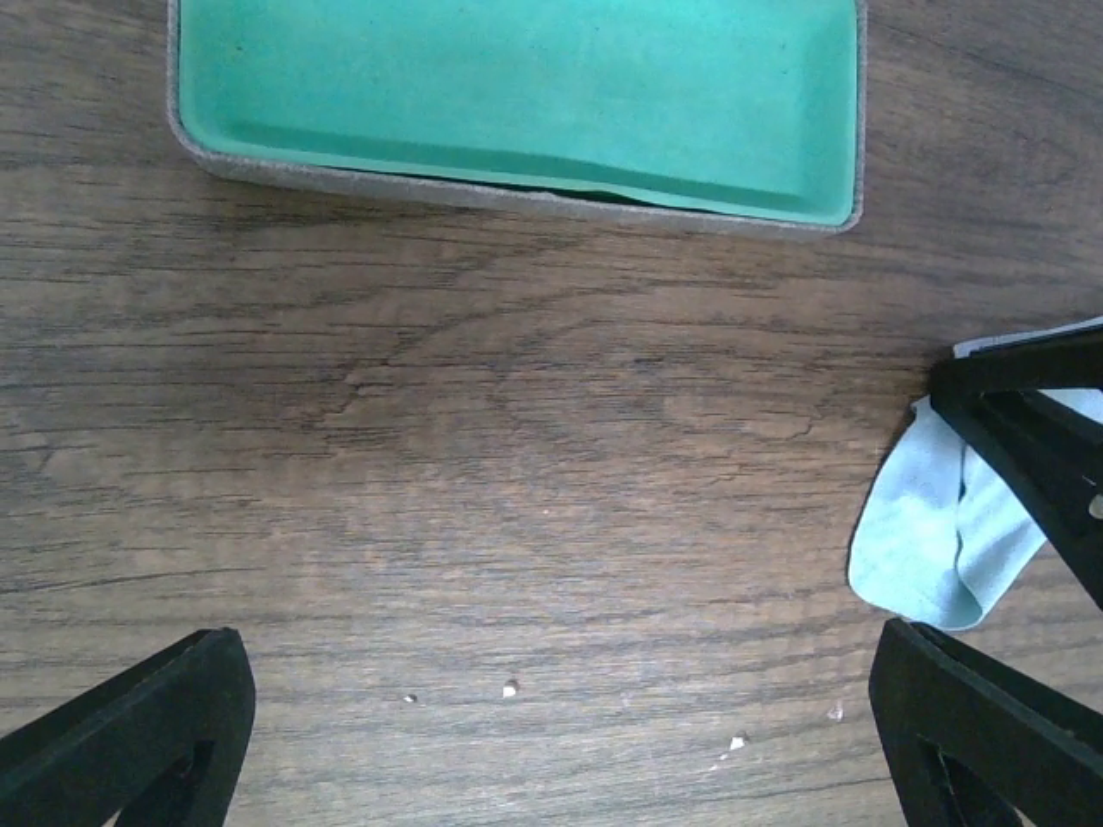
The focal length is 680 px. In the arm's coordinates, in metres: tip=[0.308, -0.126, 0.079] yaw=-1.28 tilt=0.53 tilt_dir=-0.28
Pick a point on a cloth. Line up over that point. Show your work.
Cloth: at (943, 538)
Where the gripper would land: (473, 565)
Gap right in the image ≈ 0.147 m
Gap up in the image ≈ -0.002 m
Image right, in the arm's axes = (cos(yaw), sin(yaw)) = (cos(-1.28), sin(-1.28)) = (0.287, -0.958)
Image up, in the arm's axes = (-sin(yaw), cos(yaw)) = (0.958, 0.287)
Move = gap right · image right + gap up · image up = 0.147 · (0.287, -0.958) + (-0.002) · (0.958, 0.287) = (0.040, -0.141) m
Target = tip + move = (0.308, -0.126) + (0.040, -0.141) = (0.348, -0.267) m
Distance to move = √(0.040² + (-0.141)²) = 0.147 m
Lined up before moving (within 0.02 m)? 0.147 ≥ 0.02, so no
